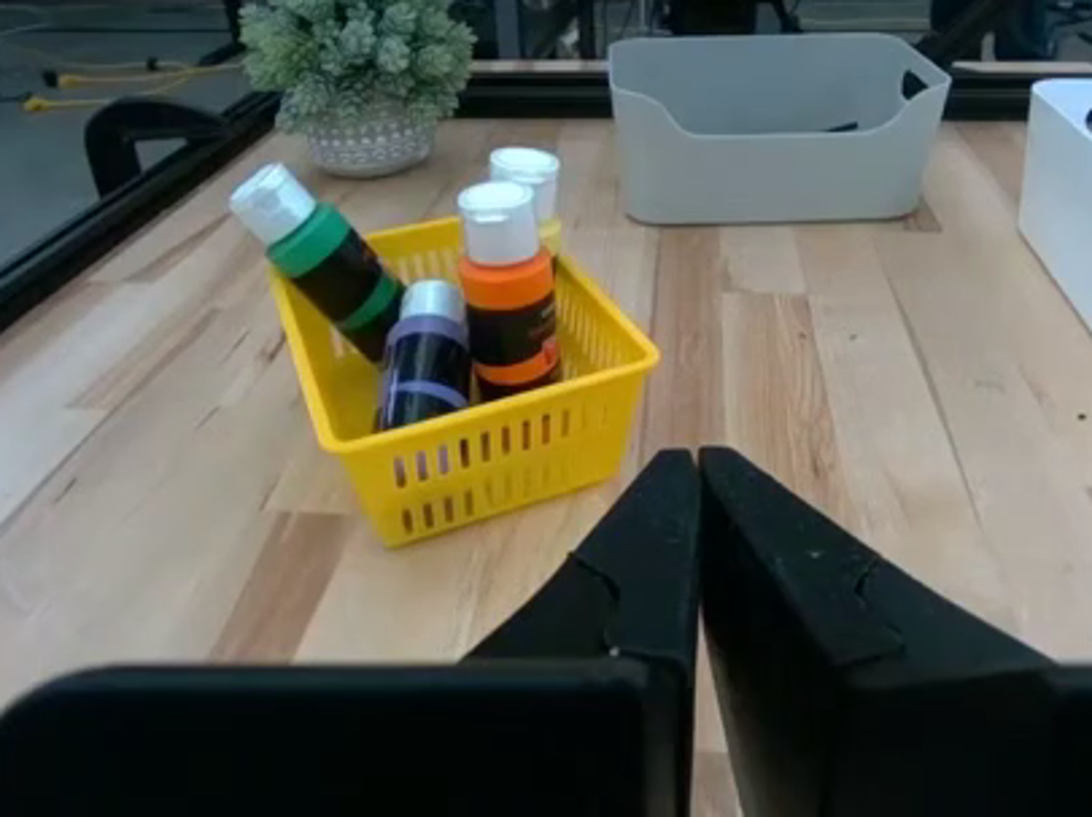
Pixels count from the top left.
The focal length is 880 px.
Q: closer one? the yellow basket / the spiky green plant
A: the yellow basket
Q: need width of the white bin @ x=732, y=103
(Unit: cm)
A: about 18.1 cm
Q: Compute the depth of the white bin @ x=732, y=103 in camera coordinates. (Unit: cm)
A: about 61.1 cm
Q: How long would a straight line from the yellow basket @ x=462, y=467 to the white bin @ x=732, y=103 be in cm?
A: about 40.7 cm
